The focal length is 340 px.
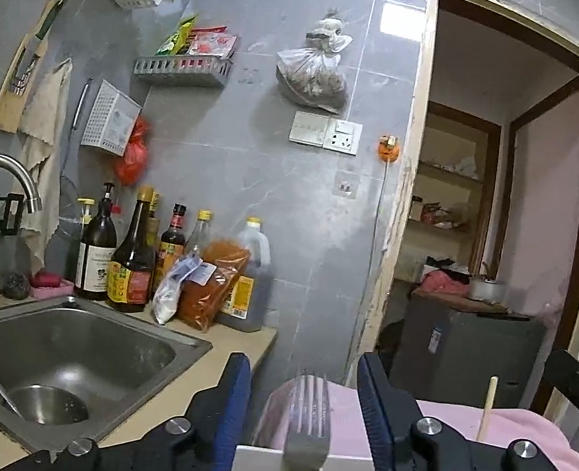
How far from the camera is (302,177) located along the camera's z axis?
0.822 metres

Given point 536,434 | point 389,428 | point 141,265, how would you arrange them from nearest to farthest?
1. point 389,428
2. point 536,434
3. point 141,265

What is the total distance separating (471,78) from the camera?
182.4cm

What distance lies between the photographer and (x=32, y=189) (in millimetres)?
349

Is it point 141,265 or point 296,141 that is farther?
point 296,141

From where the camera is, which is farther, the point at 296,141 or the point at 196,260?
the point at 296,141

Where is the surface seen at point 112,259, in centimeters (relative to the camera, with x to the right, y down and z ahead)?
(-38.6, 4.2, 65.6)

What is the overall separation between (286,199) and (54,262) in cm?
59.0

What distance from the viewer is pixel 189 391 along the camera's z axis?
0.396 meters

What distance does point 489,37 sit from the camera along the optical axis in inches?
53.33

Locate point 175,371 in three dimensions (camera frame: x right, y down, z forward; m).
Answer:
(-0.169, 0.195, 0.441)

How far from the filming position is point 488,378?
42.30 inches

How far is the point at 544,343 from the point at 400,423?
4.832ft

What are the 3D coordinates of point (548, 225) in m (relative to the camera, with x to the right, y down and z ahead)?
(1.248, -0.092, 1.274)

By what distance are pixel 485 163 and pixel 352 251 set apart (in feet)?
5.621

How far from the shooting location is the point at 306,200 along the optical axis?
2.686ft

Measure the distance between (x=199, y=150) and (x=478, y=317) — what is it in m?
1.112

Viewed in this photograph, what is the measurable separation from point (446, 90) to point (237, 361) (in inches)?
93.99

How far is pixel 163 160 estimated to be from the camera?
0.870 m

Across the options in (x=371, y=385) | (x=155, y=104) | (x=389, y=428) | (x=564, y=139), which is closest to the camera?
(x=389, y=428)

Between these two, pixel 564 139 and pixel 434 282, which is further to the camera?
pixel 434 282

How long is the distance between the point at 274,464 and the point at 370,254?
0.695 metres

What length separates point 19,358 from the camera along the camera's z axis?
417mm
